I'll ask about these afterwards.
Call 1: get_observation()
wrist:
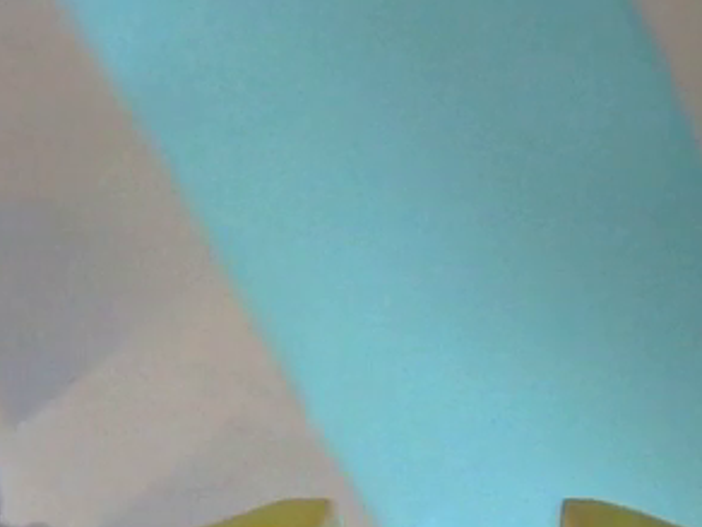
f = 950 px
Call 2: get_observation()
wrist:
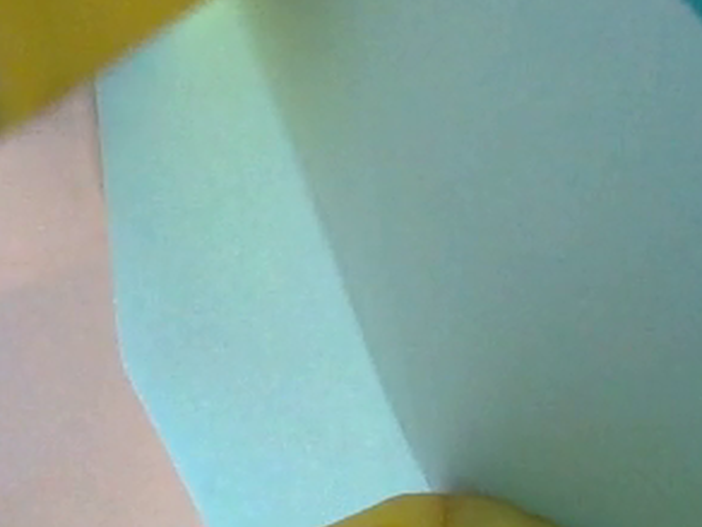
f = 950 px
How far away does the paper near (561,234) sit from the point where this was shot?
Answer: around 3.0 inches
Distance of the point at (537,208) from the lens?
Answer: around 3.0 inches
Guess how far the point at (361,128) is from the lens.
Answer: around 3.6 inches
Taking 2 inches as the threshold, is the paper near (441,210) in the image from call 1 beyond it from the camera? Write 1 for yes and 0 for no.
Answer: 1
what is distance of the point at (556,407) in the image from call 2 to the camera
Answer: around 3.2 inches
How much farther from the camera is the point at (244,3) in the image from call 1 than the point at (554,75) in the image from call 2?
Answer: 2.5 inches
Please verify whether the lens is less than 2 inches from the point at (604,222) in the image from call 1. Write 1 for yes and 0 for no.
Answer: 0
